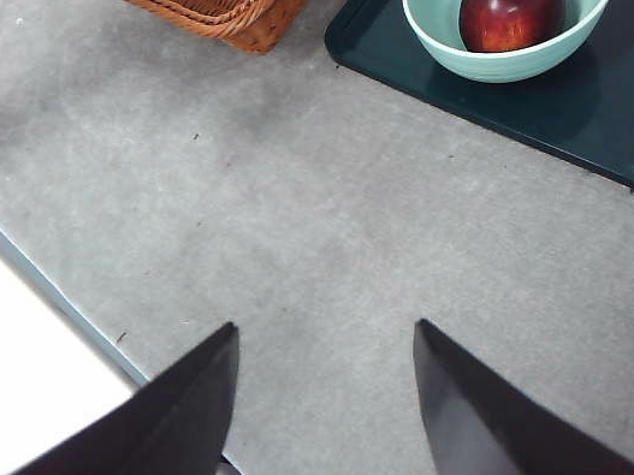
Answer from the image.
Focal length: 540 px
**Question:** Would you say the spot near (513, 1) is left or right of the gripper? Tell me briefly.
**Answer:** Right, as far as I can tell.

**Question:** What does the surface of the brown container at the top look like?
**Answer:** A woven wicker texture

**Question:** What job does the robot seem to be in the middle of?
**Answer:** It may be moving fruit between the basket and the bowl, but the photo alone doesn't make that certain.

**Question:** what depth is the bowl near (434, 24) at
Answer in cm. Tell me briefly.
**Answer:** Roughly 35.8 centimeters.

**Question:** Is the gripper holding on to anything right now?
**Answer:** No, nothing

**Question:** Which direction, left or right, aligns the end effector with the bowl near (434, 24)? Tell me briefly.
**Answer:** Confirmed: right.

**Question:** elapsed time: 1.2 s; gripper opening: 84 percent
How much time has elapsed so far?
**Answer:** 1.2 s

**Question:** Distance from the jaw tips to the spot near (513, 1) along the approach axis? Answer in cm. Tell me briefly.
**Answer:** 23.2 centimeters along the approach axis.

